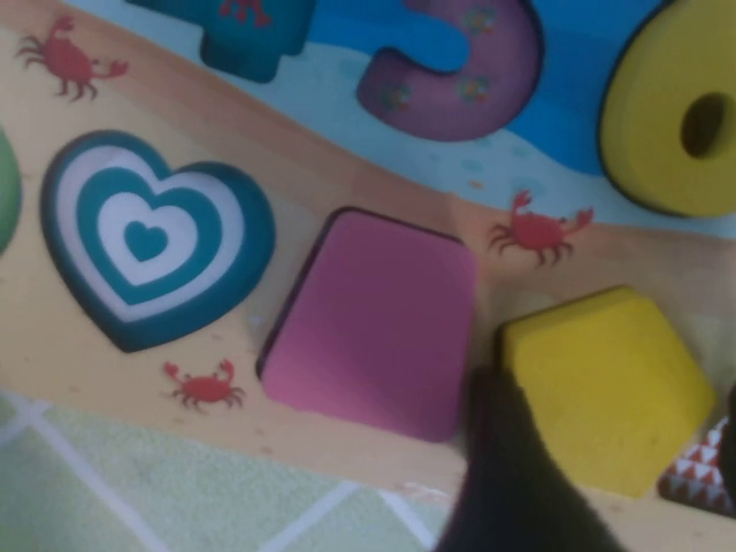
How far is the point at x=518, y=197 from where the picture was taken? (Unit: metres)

0.120 metres.

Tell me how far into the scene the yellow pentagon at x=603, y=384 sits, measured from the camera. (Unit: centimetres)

11.6 centimetres.

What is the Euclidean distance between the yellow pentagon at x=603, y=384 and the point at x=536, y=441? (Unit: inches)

1.3 inches.

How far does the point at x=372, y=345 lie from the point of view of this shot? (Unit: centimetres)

11.3 centimetres.

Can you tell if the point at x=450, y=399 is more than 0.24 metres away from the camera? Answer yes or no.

No.

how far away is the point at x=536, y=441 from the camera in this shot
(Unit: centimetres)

8.8 centimetres.

